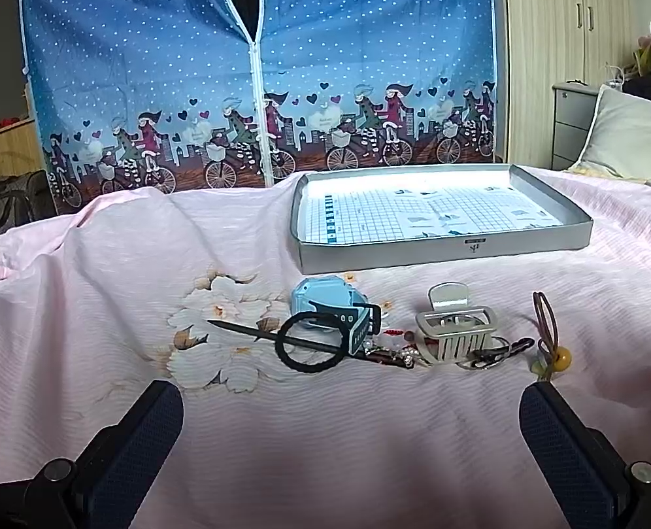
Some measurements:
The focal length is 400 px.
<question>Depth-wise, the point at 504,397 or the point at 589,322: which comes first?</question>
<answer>point at 504,397</answer>
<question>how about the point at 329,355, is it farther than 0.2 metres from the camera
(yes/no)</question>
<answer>yes</answer>
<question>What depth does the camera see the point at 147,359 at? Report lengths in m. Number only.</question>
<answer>0.280</answer>
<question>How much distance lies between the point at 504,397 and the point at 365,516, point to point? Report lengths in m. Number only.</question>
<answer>0.126</answer>
